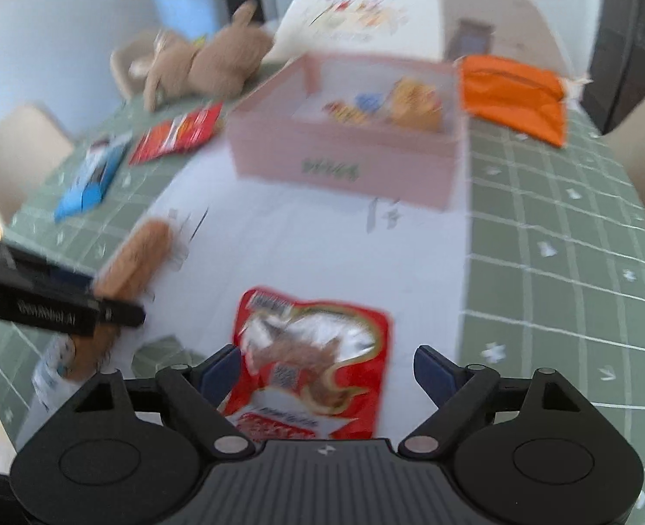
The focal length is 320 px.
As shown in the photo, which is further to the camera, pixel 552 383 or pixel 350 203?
pixel 350 203

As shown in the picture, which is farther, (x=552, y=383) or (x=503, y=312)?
(x=503, y=312)

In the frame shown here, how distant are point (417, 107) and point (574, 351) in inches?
10.33

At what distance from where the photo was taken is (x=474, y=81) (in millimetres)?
316

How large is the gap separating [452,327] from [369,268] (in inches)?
2.81

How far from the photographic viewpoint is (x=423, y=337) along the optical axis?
0.624 feet

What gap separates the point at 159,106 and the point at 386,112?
1.364 ft

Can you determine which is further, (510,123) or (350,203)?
(510,123)

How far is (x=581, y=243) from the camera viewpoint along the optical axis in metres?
0.221

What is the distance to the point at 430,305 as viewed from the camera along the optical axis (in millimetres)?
203

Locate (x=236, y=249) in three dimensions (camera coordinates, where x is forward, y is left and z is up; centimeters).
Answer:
(24.8, 6.7, 1.0)

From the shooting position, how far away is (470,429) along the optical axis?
0.206ft

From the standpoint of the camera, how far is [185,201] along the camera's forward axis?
295 millimetres

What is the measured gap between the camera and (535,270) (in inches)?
8.29

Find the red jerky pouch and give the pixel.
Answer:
(317, 354)

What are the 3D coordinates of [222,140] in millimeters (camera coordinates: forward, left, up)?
(359, 120, 148)

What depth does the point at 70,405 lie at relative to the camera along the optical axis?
0.191 feet

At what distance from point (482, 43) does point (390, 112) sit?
1.205 feet
